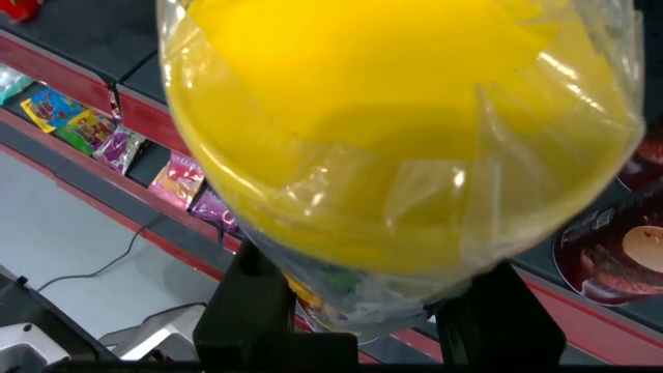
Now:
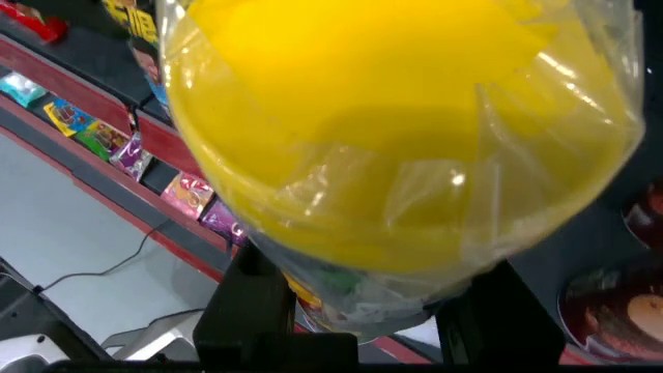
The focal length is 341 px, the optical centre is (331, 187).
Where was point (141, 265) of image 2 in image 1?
[131, 265]
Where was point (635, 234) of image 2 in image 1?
[623, 182]
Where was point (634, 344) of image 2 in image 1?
[630, 280]
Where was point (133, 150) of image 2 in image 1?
[117, 144]
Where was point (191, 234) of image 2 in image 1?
[182, 228]
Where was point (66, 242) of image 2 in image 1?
[53, 245]
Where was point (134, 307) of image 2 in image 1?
[126, 307]
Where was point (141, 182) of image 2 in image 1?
[127, 176]
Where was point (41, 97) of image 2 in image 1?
[18, 94]
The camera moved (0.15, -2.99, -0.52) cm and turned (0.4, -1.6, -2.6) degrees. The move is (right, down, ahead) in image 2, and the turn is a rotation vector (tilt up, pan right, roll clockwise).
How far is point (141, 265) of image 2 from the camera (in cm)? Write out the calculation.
In image 1: (131, 265)
Lens distortion: small
With the camera's turn undone = (131, 265) rotated by (-0.4, 1.6, 2.6) degrees = (140, 257)
Shift in y = 257 − 265 = -8 px, too small to triangulate
Depth ≈ 118.4 cm
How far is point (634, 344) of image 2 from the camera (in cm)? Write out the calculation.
In image 1: (630, 280)
Lens distortion: small
With the camera's turn undone = (630, 280) rotated by (-0.4, 1.6, 2.6) degrees = (643, 299)
Shift in y = 299 − 344 = -45 px
Pixels from centre = 299 − 187 = 112 px
Depth = (focal length × move down − pixels from centre × move ahead) / shift = (341 × (-2.99) − 112 × (-0.52)) / (-45) = (-1019.59 − (-58.24)) / (-45) = -961.35 / (-45) = 21.4 cm
